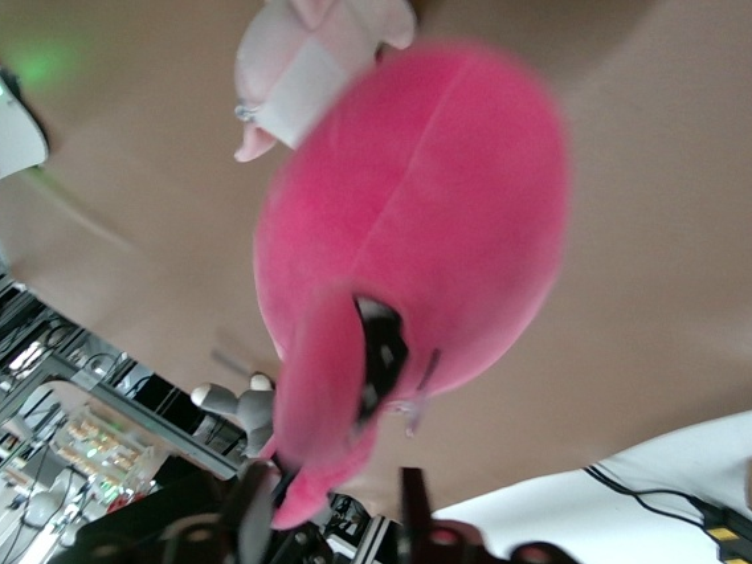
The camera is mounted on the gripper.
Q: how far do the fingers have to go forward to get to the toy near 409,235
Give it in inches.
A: Looks like 1.2 in.
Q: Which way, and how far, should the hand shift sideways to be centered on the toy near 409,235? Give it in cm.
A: Something like 2.6 cm right.
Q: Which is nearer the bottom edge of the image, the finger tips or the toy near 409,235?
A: The finger tips are closer to the bottom edge than the toy near 409,235.
